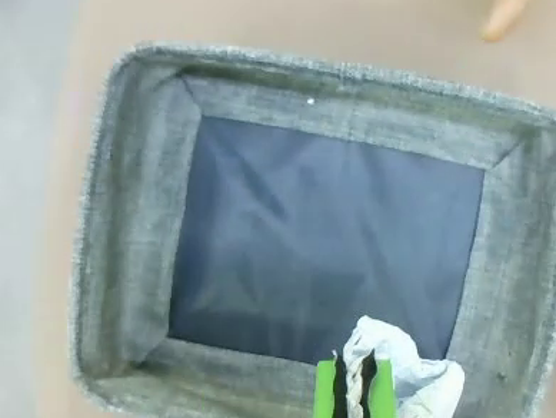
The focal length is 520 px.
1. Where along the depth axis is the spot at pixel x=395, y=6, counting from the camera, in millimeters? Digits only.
354
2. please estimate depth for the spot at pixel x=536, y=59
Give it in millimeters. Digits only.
340
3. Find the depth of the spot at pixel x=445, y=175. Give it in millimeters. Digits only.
345
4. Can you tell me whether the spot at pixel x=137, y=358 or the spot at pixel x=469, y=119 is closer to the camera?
spot at pixel x=469, y=119
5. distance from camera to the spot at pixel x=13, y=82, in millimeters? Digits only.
1335
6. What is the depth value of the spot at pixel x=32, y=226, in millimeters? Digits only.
1334
